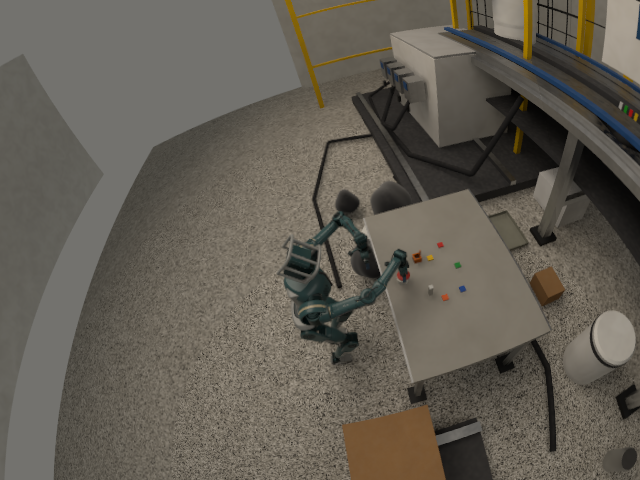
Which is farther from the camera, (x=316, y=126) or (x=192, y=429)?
(x=316, y=126)

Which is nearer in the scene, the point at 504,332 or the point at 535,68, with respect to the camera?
the point at 504,332

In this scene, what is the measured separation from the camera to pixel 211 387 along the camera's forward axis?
264.5 cm

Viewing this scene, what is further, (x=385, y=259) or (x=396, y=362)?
(x=396, y=362)

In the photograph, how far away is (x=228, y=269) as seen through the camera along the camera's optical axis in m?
3.599

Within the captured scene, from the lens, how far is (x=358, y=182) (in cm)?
397.4

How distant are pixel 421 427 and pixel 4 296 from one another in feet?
23.978

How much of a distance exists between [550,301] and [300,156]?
4.045 meters

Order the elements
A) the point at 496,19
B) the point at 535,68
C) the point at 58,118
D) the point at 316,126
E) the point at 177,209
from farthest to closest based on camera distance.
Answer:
the point at 58,118 > the point at 316,126 > the point at 177,209 > the point at 496,19 > the point at 535,68

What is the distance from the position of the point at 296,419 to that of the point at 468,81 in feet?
13.361

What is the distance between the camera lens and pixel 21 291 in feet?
13.420

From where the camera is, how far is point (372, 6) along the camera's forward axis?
5.347m

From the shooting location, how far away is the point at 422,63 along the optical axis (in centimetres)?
315.4

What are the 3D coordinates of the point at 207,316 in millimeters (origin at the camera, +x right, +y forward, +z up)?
(-1292, 3223, -878)

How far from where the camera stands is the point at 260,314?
10.064 feet

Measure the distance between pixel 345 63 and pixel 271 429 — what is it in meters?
7.293

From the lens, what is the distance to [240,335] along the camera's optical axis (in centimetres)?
296.1

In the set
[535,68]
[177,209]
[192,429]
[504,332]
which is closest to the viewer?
[504,332]

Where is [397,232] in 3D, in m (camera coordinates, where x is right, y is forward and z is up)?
(0.578, 2.198, 0.056)

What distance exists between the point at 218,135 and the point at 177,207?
7.658 feet

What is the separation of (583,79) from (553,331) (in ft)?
7.972

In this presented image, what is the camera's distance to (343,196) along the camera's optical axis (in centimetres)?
344.5

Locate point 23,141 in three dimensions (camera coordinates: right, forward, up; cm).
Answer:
(-727.8, 453.9, 241.8)
